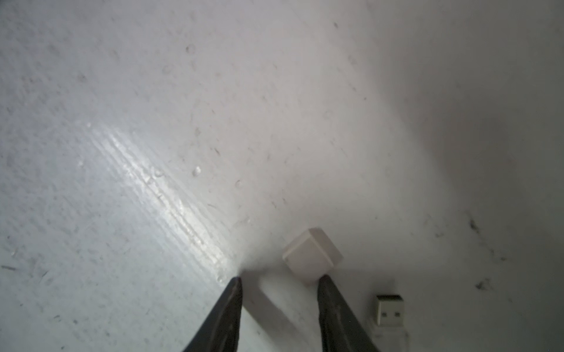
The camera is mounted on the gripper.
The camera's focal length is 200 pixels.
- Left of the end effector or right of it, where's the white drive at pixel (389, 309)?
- Hmm, right.
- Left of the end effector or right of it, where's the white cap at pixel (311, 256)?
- Hmm, right.
